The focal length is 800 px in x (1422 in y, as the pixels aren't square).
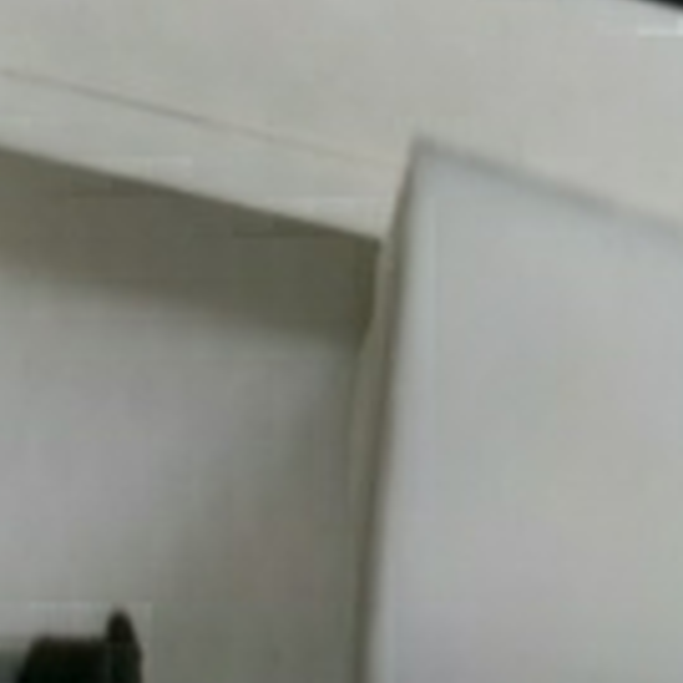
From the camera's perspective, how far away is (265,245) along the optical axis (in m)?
0.157

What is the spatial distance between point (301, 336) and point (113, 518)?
1.65 inches

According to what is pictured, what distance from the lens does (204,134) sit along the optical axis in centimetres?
12.9

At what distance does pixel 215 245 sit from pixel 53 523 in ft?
0.145

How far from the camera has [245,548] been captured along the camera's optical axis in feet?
0.532

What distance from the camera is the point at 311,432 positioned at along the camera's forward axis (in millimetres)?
160

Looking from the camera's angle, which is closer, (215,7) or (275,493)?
(215,7)

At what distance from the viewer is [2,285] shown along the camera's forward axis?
159 millimetres

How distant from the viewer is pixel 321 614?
0.163 meters

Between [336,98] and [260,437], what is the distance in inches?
1.90

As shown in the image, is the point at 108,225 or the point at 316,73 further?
the point at 108,225

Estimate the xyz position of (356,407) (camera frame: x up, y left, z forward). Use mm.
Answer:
(-7, -3, 158)

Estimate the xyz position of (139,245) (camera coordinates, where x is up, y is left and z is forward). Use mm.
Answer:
(11, 39, 158)

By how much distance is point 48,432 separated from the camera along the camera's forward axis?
0.529 ft

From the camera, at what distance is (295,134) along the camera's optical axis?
12.9cm

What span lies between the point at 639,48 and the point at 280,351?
74 mm

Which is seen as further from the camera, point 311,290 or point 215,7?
point 311,290

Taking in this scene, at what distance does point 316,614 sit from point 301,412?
23 mm

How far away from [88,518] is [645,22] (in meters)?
0.116

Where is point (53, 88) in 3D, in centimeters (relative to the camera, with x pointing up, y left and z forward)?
(2.3, 4.5, 13.0)

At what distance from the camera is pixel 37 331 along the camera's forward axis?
0.524 feet
